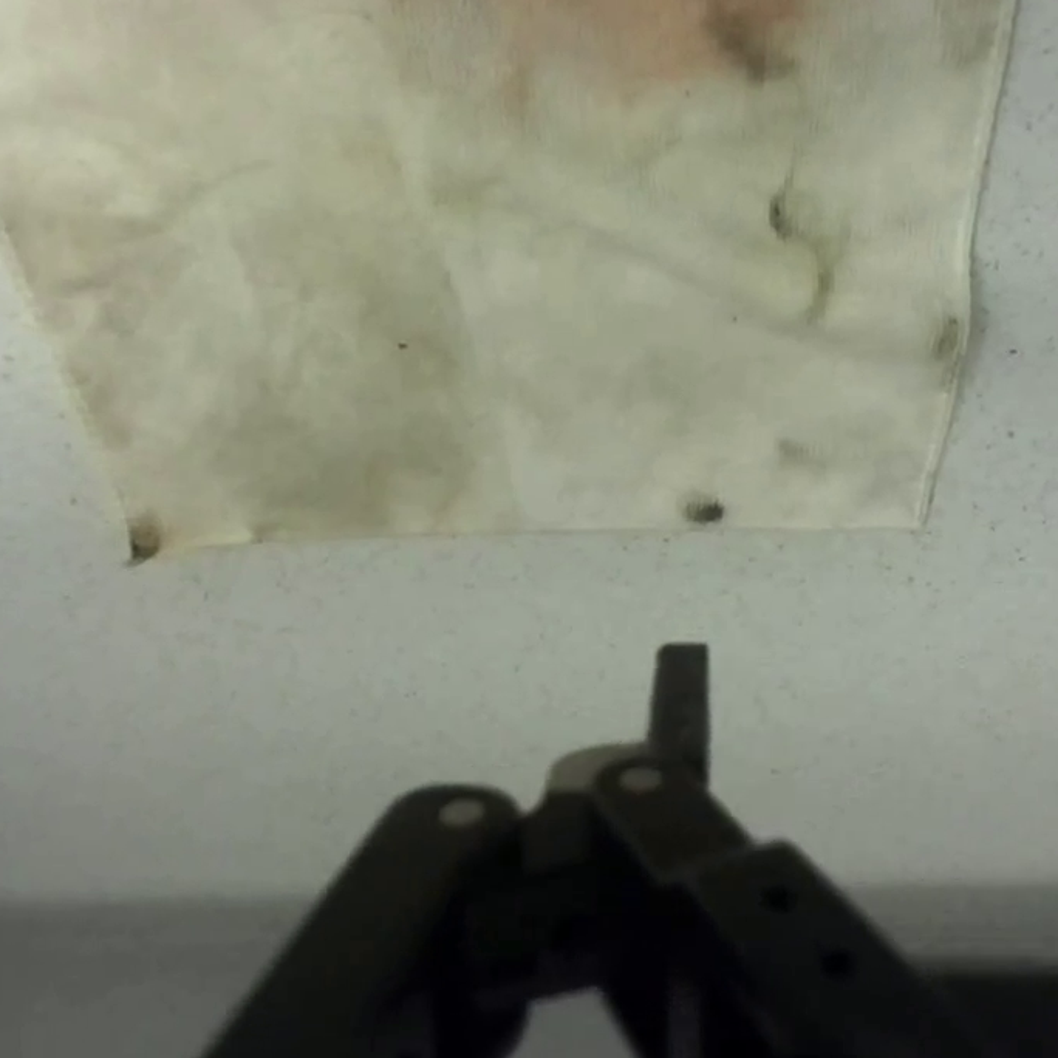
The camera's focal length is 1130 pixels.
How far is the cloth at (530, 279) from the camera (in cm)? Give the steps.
Physical size ~ 29.7 cm
Edge pixels: (23, 279), (967, 279)
Apparent size = 967 - 23 = 944 px
Distance = focal length * physical size / apparent size = 1130 * 29.7 / 944 = 35.6 cm
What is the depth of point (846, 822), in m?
0.57
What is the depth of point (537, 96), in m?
0.31
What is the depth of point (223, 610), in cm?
46.6
